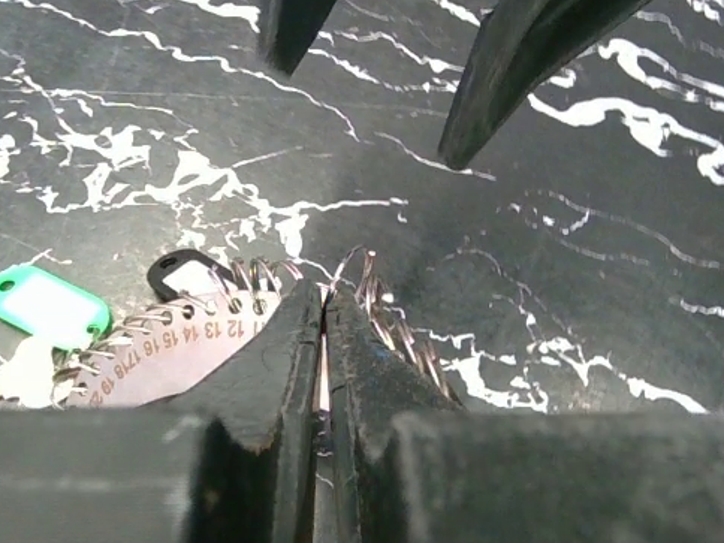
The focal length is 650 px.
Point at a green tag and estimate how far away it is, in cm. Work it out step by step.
Pixel: (35, 299)
Edges: (33, 334), (61, 280)
Size in the image = sqrt((61 - 33)^2 + (334 - 280)^2) = 61 px
Physical size: about 2.1 cm
Distance = focal length * physical size / size in the image = 650 * 2.1 / 61 = 22.4 cm
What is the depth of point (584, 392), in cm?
21.7
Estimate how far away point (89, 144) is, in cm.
27.2
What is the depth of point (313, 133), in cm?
27.7
